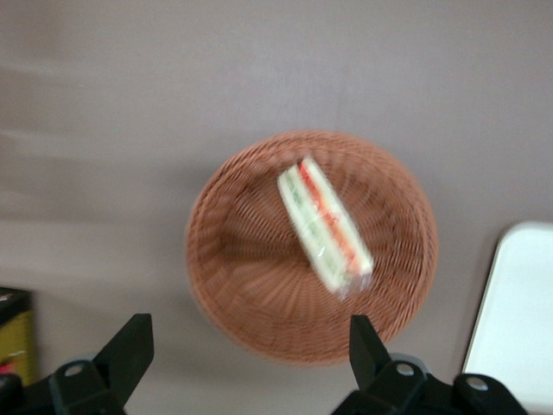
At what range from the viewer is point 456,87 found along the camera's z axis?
391 mm

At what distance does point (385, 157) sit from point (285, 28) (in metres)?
0.19

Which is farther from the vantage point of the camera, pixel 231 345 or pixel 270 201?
pixel 231 345

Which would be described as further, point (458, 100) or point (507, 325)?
point (507, 325)

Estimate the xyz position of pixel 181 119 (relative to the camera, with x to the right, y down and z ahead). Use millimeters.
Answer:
(-120, -114, 413)

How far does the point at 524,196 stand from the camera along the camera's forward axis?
419 millimetres

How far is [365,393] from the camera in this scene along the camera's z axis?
0.09m

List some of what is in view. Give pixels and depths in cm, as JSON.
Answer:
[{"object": "tray", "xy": [518, 310], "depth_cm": 45.3}, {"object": "basket", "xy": [234, 258], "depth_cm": 44.2}, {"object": "sandwich", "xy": [324, 224], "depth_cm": 34.2}]

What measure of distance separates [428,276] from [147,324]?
338 millimetres

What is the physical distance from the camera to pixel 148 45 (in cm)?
39.4

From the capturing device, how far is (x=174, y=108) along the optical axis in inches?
16.15

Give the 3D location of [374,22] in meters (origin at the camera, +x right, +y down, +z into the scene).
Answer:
(0.109, -0.215, 0.378)

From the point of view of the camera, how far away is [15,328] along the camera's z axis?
45.5cm

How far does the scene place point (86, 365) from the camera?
0.11 meters

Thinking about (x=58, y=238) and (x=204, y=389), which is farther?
(x=204, y=389)

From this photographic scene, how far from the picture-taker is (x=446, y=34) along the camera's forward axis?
378mm

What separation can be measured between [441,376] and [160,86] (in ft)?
1.82

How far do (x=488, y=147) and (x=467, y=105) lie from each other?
2.30 inches
